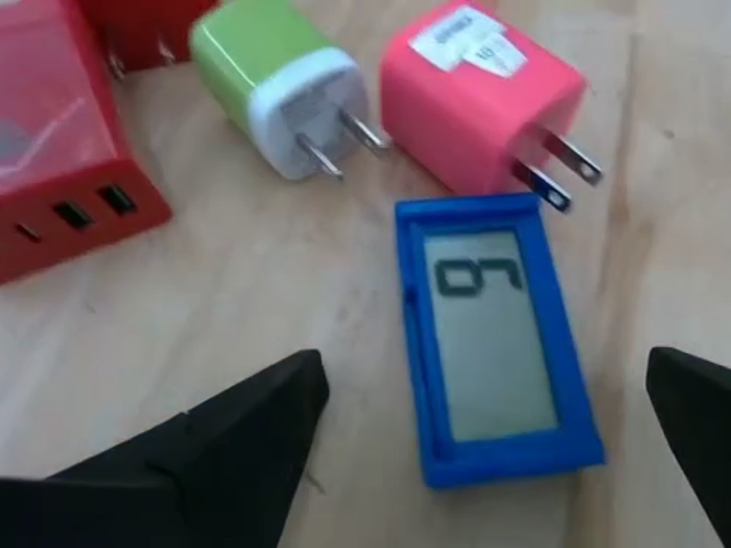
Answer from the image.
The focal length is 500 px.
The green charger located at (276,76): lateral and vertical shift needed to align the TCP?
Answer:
1.7 inches left, then 2.4 inches up
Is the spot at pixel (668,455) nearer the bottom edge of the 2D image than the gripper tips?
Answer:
yes
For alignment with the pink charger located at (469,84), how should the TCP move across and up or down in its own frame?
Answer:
0.1 inches left, then 2.3 inches up
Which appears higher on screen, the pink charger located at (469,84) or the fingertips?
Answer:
the pink charger located at (469,84)
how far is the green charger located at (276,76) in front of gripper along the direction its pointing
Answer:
approximately 0.7 inches
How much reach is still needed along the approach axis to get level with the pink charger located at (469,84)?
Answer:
approximately 0.5 inches
